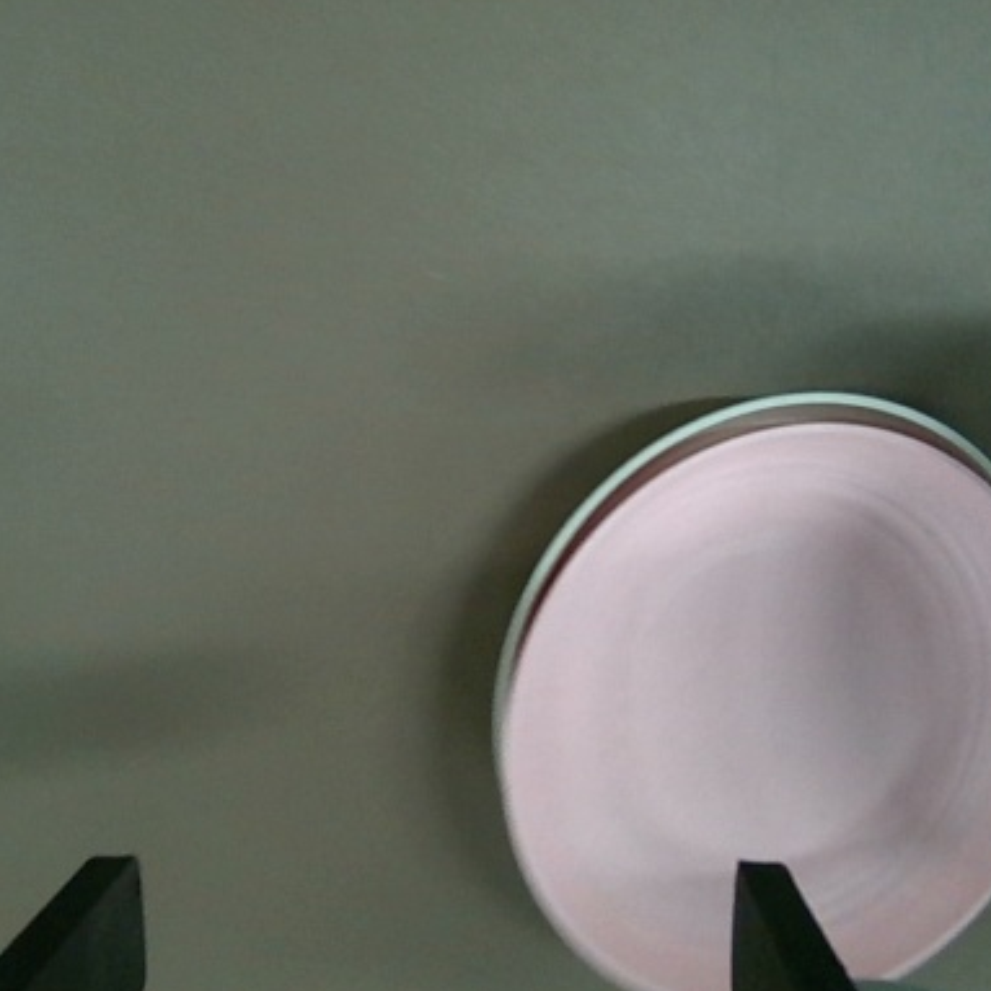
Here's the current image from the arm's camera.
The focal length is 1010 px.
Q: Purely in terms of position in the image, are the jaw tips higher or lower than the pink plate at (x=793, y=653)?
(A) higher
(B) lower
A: (B) lower
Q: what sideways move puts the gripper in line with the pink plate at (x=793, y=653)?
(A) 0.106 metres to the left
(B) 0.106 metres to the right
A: (B) 0.106 metres to the right
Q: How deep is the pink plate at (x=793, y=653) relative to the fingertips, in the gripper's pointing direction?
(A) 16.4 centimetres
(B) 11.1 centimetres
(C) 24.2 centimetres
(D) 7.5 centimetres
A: (A) 16.4 centimetres
